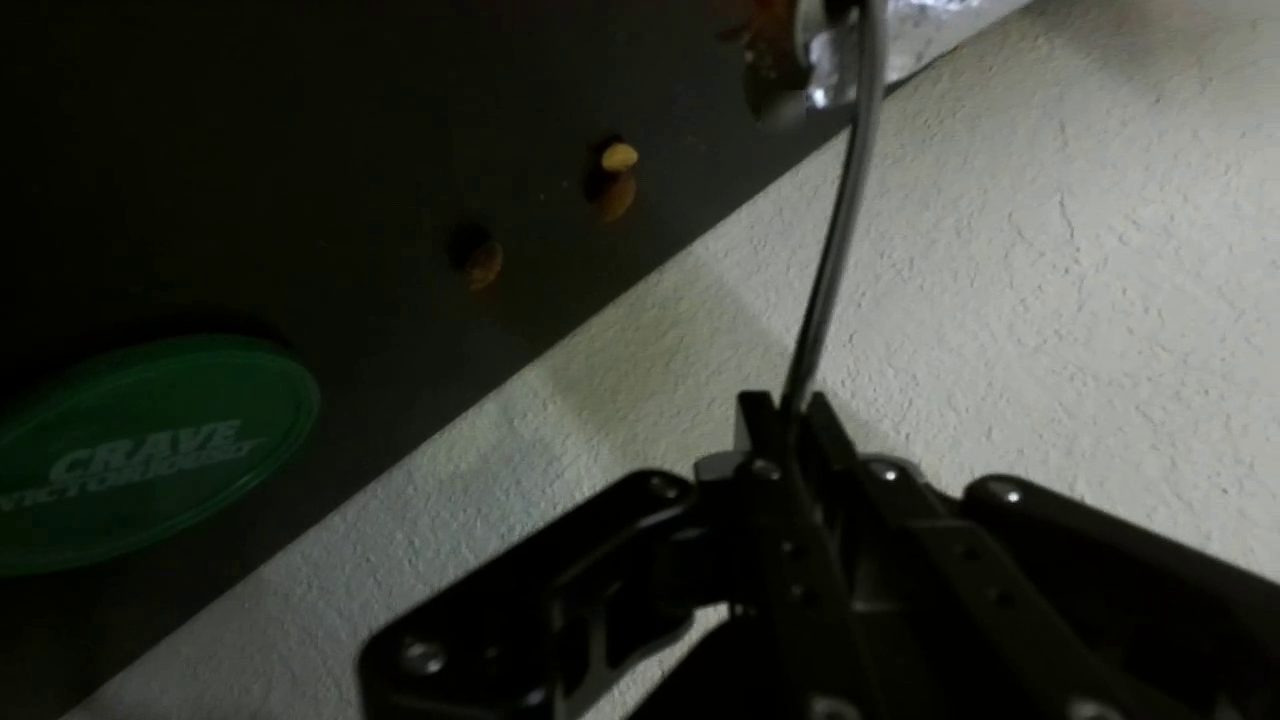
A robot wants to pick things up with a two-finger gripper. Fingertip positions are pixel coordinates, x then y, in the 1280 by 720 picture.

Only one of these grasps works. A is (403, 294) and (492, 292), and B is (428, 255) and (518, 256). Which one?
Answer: B

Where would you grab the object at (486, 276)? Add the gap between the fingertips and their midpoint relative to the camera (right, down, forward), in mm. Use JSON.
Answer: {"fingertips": [[440, 259], [505, 260]], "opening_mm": 28, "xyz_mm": [-52, -31, 222]}

